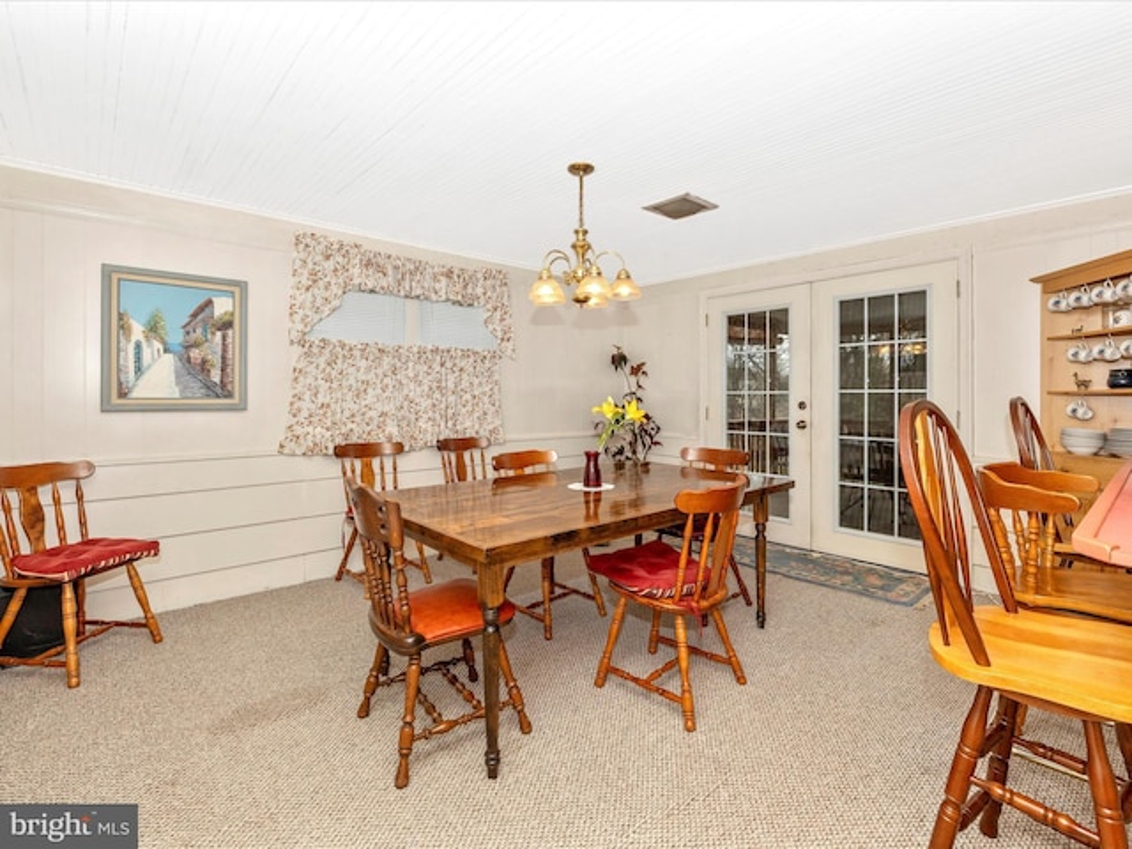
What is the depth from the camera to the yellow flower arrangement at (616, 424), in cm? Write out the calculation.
Edges: (596, 442), (647, 413)
Actual size parallel to the image plane ≈ 29.5 cm
Size in pixels = √((647 - 596)² + (442 - 413)²) = 59 px
Focal length ≈ 590 px
Distance from the camera = focal length × actual size / size in pixels = 590 × 29.5 / 59 = 295.0 cm
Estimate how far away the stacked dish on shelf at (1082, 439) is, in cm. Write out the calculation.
Edges: (1060, 439), (1105, 443)
Actual size parallel to the image plane ≈ 24.0 cm
Size in pixels = √((1105 - 1060)² + (443 - 439)²) = 45 px
Distance from the camera = focal length × actual size / size in pixels = 590 × 24.0 / 45 = 314.7 cm
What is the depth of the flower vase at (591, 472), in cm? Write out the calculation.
Edges: (592, 449), (592, 489)
Actual size parallel to the image plane ≈ 19.1 cm
Size in pixels = 489 - 449 = 40 px
Distance from the camera = focal length × actual size / size in pixels = 590 × 19.1 / 40 = 281.7 cm
